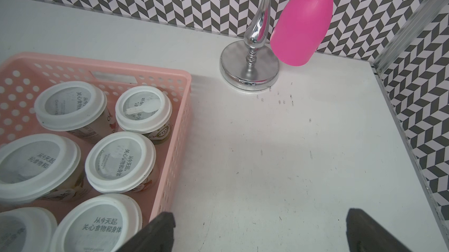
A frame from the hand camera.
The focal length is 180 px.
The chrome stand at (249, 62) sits 14.5 inches from the gripper's fingertips.
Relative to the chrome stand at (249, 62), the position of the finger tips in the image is lower.
